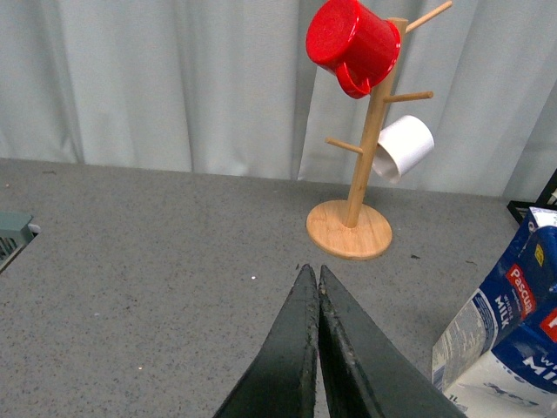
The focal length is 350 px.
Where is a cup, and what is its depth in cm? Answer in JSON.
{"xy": [351, 43], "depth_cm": 31.3}
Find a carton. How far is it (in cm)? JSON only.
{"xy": [493, 365], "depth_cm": 25.6}
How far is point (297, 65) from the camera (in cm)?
52.9
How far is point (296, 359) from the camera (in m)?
0.06
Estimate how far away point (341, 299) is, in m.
0.08
